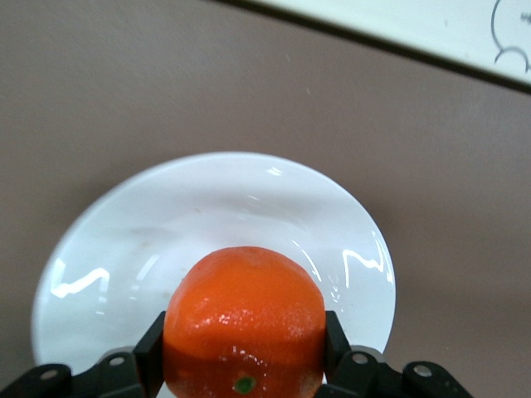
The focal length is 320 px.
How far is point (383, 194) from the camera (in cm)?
24.2
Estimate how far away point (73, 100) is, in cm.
18.4
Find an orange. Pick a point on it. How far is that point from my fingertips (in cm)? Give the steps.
Where the fingertips would meet: at (247, 324), depth ≈ 16.4 cm
Orange: at (244, 323), depth ≈ 12.2 cm
Ahead = object depth − fingertip depth = 12.2 − 16.4 = -4.2 cm
Right of the fingertips ≈ 0.1 cm
Down from the fingertips ≈ -1.6 cm
Total distance = √(ahead² + right² + down²) = √((-4.2)² + 0.1² + (-1.6)²) = 4.5 cm
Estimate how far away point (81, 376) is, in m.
0.11
